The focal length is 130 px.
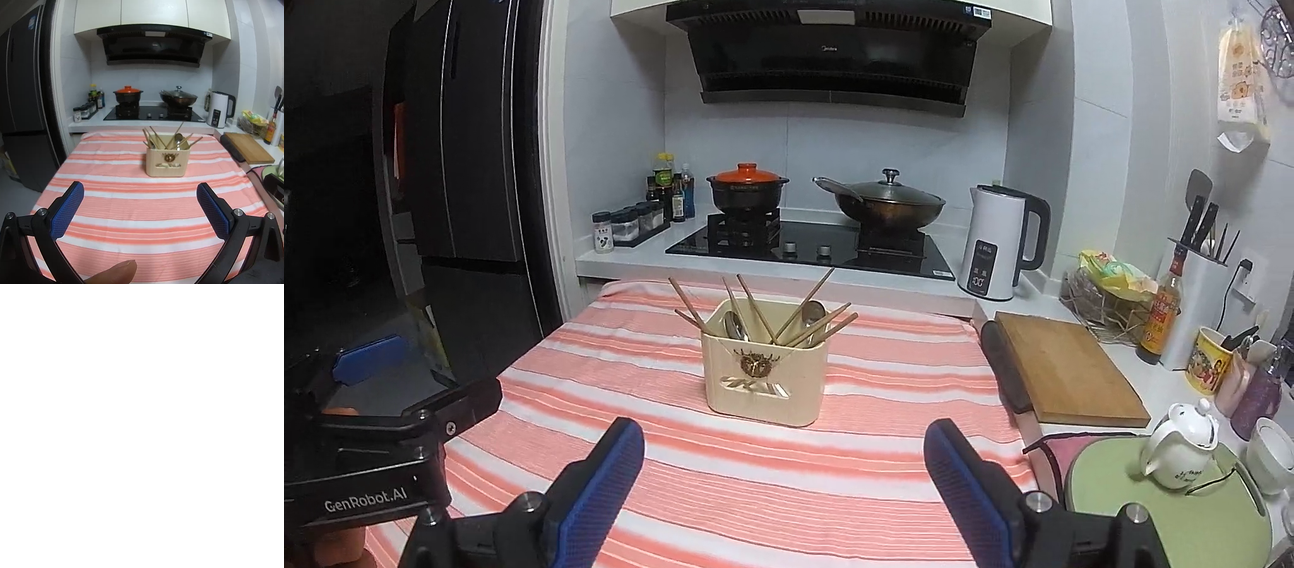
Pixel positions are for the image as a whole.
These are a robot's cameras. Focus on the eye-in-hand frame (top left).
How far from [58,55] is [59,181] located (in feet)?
2.491

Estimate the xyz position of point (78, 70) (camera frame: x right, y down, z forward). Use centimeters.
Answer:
(-53.0, -61.4, 93.7)

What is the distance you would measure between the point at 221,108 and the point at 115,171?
2.503ft

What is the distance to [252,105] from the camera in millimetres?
815

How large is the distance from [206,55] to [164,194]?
1396 mm

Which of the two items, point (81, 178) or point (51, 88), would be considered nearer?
point (81, 178)

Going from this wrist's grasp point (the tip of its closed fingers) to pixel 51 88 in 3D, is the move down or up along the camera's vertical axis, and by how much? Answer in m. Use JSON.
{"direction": "up", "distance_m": 0.379}

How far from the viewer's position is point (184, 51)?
95.6 cm

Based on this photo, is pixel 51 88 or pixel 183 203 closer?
pixel 183 203

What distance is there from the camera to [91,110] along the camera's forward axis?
107.4 centimetres

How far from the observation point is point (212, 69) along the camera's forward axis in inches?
44.51

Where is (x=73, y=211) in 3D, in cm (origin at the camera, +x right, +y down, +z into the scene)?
(-5.3, 5.4, 8.5)

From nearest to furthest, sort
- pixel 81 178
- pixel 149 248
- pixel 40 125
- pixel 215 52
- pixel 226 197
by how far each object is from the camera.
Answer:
pixel 149 248
pixel 226 197
pixel 81 178
pixel 40 125
pixel 215 52

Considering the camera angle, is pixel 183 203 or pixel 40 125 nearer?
pixel 183 203

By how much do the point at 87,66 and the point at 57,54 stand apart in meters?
0.543

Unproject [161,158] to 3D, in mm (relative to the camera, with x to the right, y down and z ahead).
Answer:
(70, 59, 476)

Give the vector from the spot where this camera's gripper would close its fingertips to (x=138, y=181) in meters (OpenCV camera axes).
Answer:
(-0.009, 0.112, 0.363)

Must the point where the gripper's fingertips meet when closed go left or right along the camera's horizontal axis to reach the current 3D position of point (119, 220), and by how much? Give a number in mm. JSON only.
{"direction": "left", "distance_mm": 62}

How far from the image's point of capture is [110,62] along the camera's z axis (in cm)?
110.0

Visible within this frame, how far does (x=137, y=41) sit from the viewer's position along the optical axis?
2.986 ft

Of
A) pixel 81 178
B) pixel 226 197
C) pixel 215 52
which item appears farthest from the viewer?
pixel 215 52

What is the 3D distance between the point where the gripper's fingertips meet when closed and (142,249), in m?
0.272

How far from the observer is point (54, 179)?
18.72 inches

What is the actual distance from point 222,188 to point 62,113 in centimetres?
99.1

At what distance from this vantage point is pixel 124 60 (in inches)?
42.72

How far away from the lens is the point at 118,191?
0.448 metres

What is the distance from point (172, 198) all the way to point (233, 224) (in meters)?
0.390
